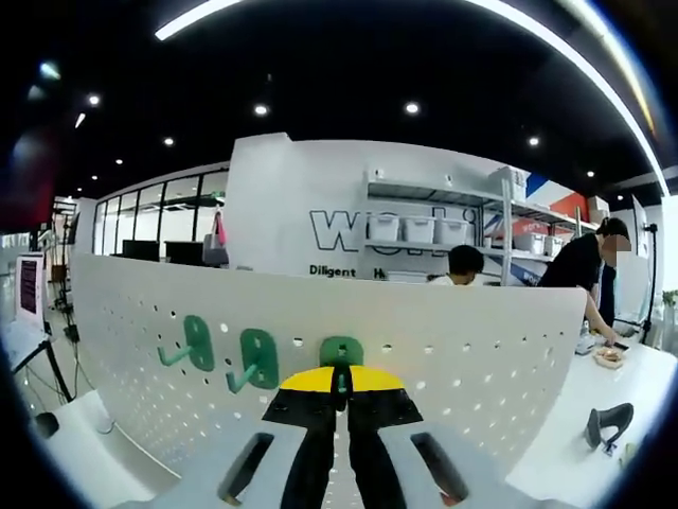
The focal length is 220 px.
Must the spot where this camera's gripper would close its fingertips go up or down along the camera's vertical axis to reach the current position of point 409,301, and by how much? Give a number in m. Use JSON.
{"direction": "up", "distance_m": 0.034}

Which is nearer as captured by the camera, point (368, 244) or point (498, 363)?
point (498, 363)

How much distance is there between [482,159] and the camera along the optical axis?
2.410 meters

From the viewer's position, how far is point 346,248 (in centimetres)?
253.1

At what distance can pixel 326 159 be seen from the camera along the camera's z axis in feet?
8.233

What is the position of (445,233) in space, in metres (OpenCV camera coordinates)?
(0.937, -0.256, 1.880)

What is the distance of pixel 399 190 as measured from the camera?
211.2cm

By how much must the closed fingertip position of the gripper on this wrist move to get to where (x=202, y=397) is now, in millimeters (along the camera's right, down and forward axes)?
(-127, 57, 6)

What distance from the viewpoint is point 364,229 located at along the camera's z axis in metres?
1.905

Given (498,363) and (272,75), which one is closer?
(498,363)

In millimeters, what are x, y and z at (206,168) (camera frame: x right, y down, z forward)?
(-2405, -1654, 3164)

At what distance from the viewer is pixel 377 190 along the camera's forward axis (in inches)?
84.65

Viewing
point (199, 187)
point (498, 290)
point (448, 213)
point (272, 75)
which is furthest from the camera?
point (199, 187)

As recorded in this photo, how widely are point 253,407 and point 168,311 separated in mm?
97

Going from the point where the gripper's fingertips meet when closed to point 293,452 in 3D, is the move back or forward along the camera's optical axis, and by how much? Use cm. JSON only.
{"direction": "back", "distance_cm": 8.2}

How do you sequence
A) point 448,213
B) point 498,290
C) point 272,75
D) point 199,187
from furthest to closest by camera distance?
point 199,187
point 448,213
point 272,75
point 498,290

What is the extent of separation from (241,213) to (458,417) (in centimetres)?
268.8

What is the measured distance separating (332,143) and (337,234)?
116.1 centimetres

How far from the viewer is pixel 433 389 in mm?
119

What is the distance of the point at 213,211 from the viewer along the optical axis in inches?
123.27

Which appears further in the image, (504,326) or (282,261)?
(282,261)

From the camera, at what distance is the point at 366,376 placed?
9.6cm

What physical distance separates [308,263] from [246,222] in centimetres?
88.1

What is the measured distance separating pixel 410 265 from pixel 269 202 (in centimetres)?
174.4

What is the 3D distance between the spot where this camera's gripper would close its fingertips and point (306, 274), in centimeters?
246.1

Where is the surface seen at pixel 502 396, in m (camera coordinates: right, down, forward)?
(0.123, 0.103, 0.115)

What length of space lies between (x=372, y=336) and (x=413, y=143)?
117.74 inches
